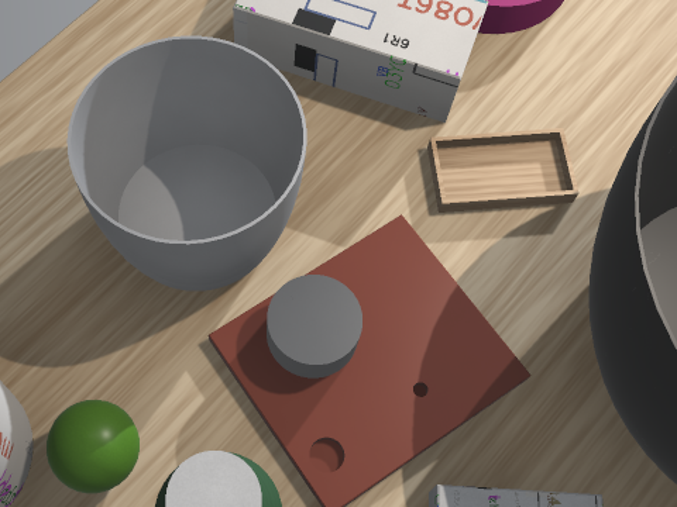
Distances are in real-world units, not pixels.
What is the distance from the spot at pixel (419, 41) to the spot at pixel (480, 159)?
Roughly 69 millimetres
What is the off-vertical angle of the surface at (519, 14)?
Roughly 0 degrees
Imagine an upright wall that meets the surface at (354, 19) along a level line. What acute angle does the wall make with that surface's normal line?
Roughly 0 degrees
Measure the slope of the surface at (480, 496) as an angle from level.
Roughly 1 degree
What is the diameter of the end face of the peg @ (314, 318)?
Roughly 43 millimetres
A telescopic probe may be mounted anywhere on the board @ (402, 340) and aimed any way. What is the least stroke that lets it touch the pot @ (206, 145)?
Roughly 15 millimetres
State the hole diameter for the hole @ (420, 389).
Roughly 7 millimetres
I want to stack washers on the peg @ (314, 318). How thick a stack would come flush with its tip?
Roughly 21 millimetres
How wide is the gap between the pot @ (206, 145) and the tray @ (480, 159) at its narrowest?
Roughly 76 millimetres
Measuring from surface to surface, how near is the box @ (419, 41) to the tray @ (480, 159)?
Roughly 13 millimetres
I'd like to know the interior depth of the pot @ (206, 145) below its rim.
Roughly 77 millimetres
